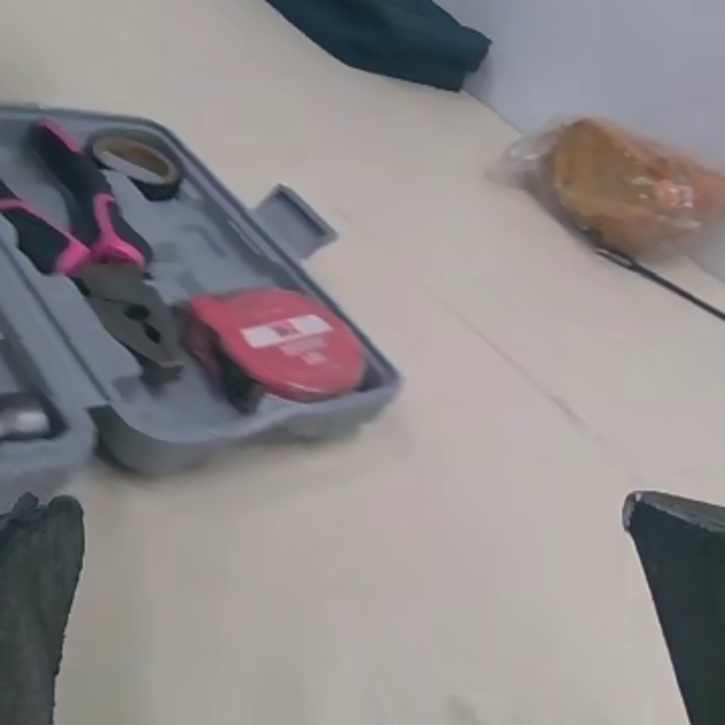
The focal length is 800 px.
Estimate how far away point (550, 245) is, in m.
0.57
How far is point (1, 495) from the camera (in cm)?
20.1
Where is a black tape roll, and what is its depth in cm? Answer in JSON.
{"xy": [136, 158], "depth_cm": 36.8}
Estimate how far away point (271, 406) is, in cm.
26.1
